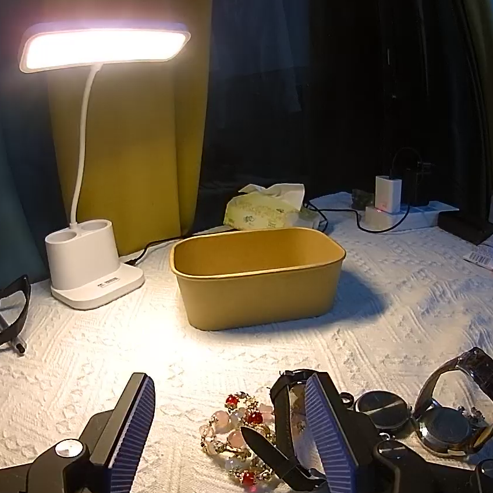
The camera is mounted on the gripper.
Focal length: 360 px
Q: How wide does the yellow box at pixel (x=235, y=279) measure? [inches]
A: ~5.7 inches.
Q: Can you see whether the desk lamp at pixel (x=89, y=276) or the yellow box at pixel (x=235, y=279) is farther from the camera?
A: The desk lamp.
